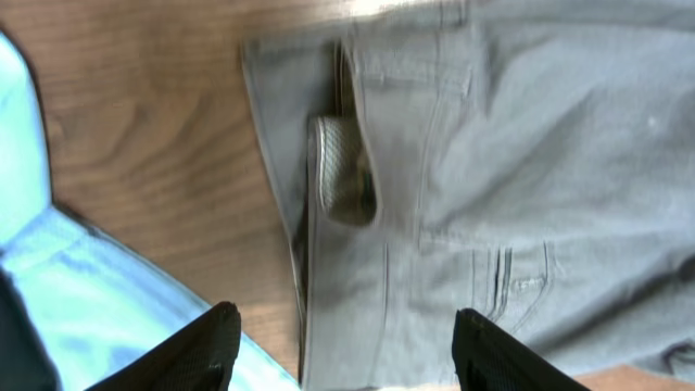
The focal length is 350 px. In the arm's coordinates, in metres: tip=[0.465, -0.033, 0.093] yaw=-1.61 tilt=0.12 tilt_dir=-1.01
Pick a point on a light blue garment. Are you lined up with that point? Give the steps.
Light blue garment: at (106, 305)
Spot straight below the gripper: (328, 189)
Gap right in the picture ≈ -0.124 m
Gap up in the picture ≈ -0.064 m
Picture right, in the arm's axes = (cos(yaw), sin(yaw)) = (cos(-1.61), sin(-1.61)) = (-0.039, -0.999)
Picture up, in the arm's axes = (-sin(yaw), cos(yaw)) = (0.999, -0.039)
Move = gap right · picture right + gap up · picture up = -0.124 · (-0.039, -0.999) + (-0.064) · (0.999, -0.039) = (-0.059, 0.126) m
Goal = tip + move = (0.465, -0.033) + (-0.059, 0.126) = (0.406, 0.093) m
Length of the move = √((-0.059)² + 0.126²) = 0.139 m
Lined up (within 0.02 m)? 0.139 ≥ 0.02, so no
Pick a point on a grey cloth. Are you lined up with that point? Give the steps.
Grey cloth: at (525, 97)
Spot straight below the gripper: (328, 189)
Gap right in the picture ≈ 0.100 m
Gap up in the picture ≈ 0.048 m
Picture right, in the arm's axes = (cos(yaw), sin(yaw)) = (cos(-1.61), sin(-1.61)) = (-0.039, -0.999)
Picture up, in the arm's axes = (-sin(yaw), cos(yaw)) = (0.999, -0.039)
Move = gap right · picture right + gap up · picture up = 0.100 · (-0.039, -0.999) + 0.048 · (0.999, -0.039) = (0.044, -0.102) m
Goal = tip + move = (0.465, -0.033) + (0.044, -0.102) = (0.509, -0.135) m
Length of the move = √(0.044² + (-0.102)²) = 0.111 m
Lined up (within 0.02 m)? 0.111 ≥ 0.02, so no
